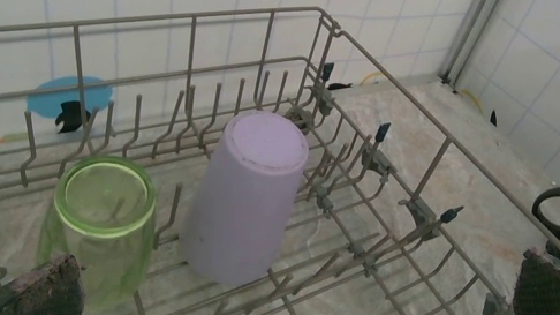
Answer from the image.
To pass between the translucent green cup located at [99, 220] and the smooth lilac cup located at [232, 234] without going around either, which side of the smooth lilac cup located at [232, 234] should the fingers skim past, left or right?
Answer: left
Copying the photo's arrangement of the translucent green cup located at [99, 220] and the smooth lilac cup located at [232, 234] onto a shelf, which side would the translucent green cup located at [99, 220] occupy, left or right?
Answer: left
